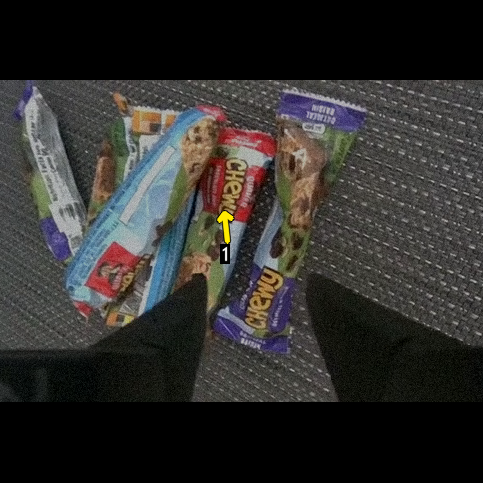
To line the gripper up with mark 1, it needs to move 1.6 centimetres left.
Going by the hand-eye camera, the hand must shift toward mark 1 up.
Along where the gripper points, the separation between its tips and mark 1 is 5.2 centimetres.
